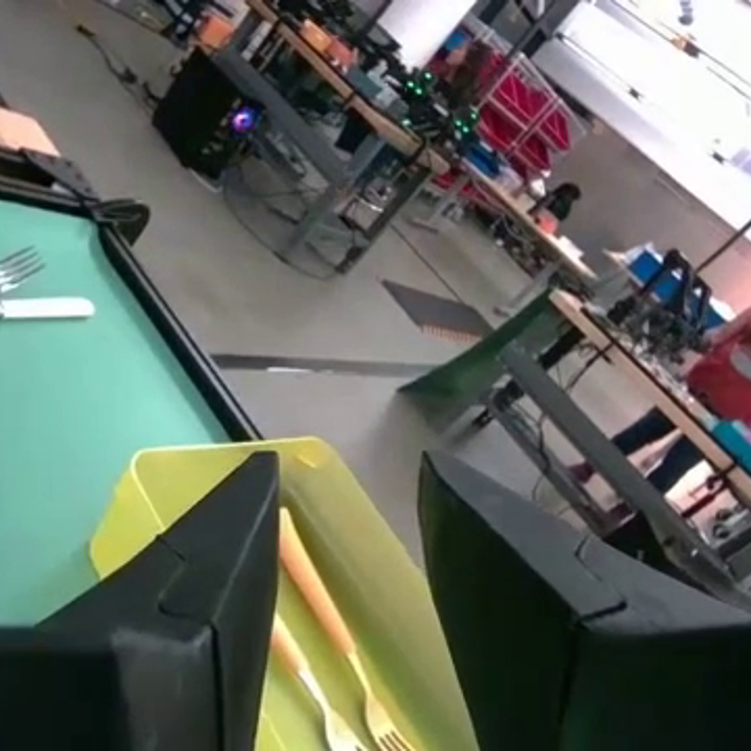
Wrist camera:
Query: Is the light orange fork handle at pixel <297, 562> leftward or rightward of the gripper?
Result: Left, I think.
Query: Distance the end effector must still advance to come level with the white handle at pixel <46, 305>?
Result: 39.0 cm.
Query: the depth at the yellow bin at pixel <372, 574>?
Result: Close to 46.3 cm.
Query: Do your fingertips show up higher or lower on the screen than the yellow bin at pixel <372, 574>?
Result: In the frame, the fingertips appear higher than the yellow bin at pixel <372, 574>.
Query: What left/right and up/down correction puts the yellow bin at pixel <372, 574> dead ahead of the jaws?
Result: 3.8 cm right and 23.8 cm down in the tool frame.
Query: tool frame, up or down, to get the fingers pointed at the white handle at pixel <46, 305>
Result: To aim directly at the white handle at pixel <46, 305>, the end effector must shift, in its own frame, down.
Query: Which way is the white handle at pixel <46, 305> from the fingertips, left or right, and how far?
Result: It comes to 19.9 cm left.
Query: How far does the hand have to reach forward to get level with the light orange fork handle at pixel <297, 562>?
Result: About 29.2 cm along the axis.
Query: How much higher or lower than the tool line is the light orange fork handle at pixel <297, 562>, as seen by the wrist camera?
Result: 23.1 cm down.
